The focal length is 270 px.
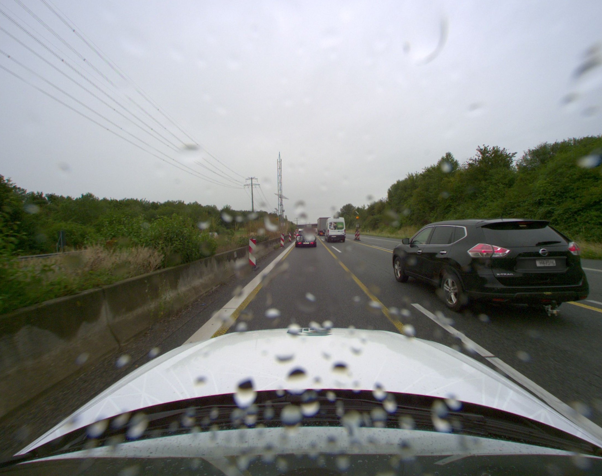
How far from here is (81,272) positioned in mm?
3648

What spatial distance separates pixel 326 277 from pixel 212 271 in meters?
3.43

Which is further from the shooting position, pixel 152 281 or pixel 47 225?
pixel 47 225

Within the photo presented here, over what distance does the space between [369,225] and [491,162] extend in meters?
38.8

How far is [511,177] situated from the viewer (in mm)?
25493

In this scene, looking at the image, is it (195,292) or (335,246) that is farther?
(335,246)

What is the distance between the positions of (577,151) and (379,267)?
67.3 feet

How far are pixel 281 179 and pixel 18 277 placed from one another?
36301 millimetres

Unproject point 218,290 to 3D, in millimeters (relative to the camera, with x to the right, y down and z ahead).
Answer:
(-2067, 1300, 6819)

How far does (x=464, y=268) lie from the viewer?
14.6ft

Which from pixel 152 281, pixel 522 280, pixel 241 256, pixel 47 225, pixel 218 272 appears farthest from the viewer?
pixel 47 225

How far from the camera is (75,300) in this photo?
3204 millimetres

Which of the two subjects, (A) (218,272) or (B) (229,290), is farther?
(A) (218,272)

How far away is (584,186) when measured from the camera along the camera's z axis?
16.7 m

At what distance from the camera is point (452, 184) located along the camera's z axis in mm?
33775

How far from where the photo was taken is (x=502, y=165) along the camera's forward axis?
28427mm

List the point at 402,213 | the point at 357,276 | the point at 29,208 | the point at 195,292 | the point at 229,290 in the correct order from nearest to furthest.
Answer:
the point at 195,292 < the point at 229,290 < the point at 357,276 < the point at 29,208 < the point at 402,213

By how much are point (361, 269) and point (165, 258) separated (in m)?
6.58

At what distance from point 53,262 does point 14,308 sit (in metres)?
0.88

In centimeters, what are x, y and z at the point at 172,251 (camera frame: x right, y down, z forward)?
(-277, 28, 583)

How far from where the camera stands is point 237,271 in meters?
9.28

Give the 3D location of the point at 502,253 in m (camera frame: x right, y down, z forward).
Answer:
(2.94, 0.22, 3.84)

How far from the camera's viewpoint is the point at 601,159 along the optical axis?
626 inches
